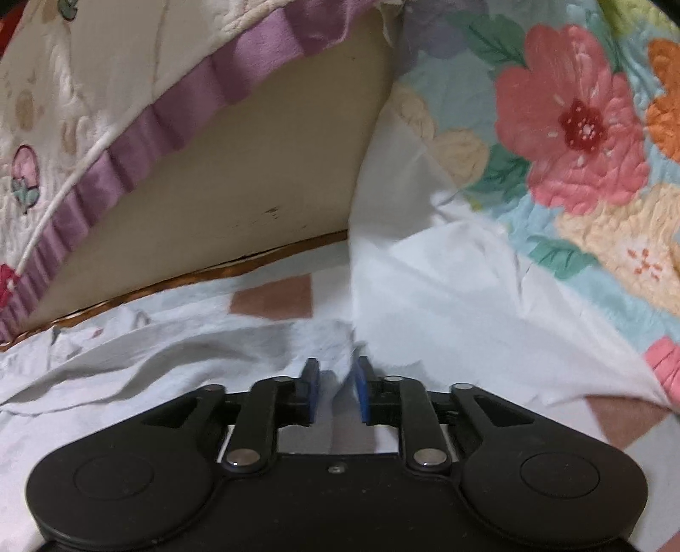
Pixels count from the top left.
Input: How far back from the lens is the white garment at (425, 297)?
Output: approximately 0.183m
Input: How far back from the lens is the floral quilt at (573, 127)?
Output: approximately 0.189m
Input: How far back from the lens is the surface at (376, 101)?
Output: approximately 0.244m
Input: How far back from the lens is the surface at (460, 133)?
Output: approximately 0.232m
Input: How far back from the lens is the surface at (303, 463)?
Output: approximately 0.057m
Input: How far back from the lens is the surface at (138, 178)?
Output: approximately 0.249m
